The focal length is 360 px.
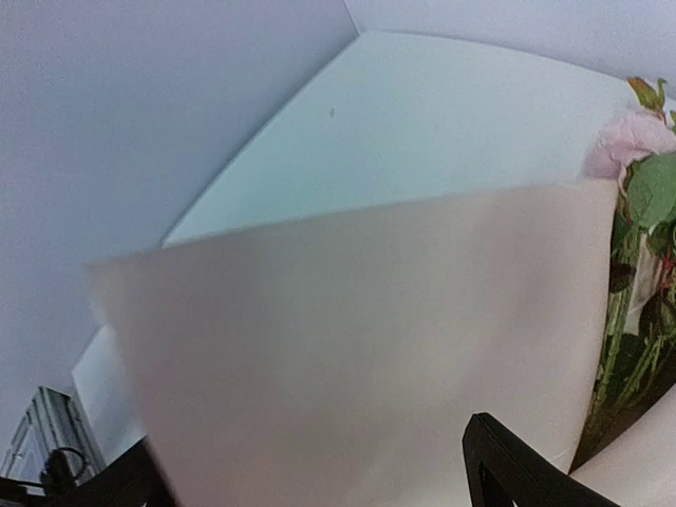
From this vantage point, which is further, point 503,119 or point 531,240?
point 503,119

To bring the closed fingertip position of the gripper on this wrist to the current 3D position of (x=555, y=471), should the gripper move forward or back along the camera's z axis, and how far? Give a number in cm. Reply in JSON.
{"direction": "back", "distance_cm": 3.6}

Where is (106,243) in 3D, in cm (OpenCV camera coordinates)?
(-28.4, -1.4, 40.0)

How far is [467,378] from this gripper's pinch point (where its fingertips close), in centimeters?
17.5

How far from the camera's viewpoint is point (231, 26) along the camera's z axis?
399 millimetres

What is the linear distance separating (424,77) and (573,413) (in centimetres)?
39.4

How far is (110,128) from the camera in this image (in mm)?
348

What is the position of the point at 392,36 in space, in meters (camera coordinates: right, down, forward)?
(0.095, -0.333, 0.482)

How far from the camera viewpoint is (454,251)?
0.913 feet

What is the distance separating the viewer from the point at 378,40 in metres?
0.491

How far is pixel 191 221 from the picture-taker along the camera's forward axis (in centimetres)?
45.1

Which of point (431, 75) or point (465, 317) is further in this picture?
point (431, 75)

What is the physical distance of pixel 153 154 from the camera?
15.87 inches

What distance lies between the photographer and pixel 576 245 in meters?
0.241

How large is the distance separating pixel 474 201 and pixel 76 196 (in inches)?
16.71

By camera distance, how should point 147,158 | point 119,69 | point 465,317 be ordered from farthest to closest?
point 147,158 > point 119,69 > point 465,317

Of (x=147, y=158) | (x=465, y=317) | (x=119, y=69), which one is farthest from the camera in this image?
(x=147, y=158)

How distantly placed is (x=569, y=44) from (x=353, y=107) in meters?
0.286

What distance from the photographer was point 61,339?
39.5 cm

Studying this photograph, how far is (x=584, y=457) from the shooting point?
0.570 ft

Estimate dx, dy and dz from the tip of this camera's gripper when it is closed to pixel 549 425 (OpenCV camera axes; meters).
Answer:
(0.148, 0.063, 0.102)

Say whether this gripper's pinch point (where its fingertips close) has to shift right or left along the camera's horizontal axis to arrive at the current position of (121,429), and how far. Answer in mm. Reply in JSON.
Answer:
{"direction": "left", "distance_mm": 238}

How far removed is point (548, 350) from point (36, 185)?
509 mm

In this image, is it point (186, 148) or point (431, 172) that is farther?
point (186, 148)

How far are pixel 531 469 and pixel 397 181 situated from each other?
309 millimetres

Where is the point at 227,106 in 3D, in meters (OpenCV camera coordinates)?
(-0.139, -0.199, 0.449)

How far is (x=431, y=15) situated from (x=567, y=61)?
19.8 centimetres
